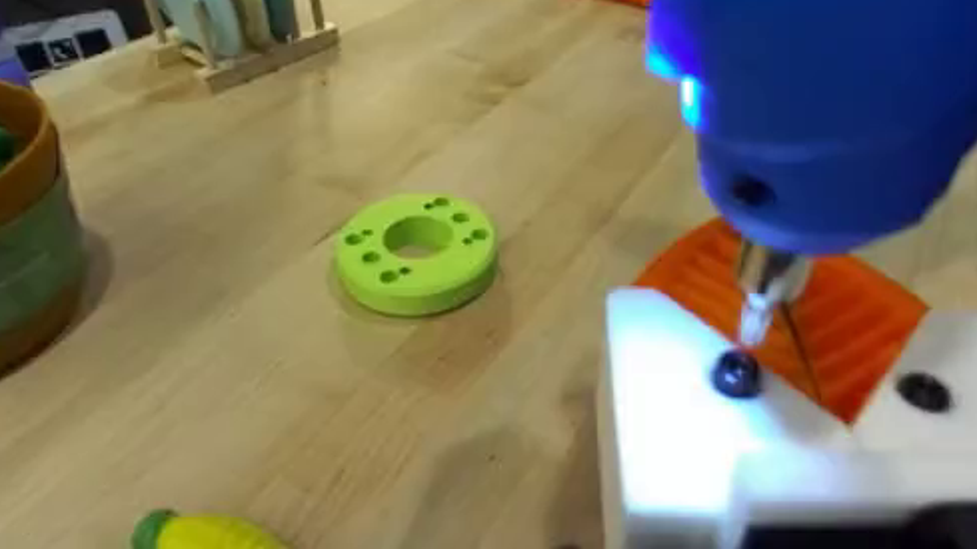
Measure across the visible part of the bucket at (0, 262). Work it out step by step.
Actual span ≈ 13.9 cm
Edges: (14, 86), (14, 366)
Span in the image = 366 − 86 = 280 px
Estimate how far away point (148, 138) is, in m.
0.507
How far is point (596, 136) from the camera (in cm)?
54.5
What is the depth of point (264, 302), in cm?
38.8
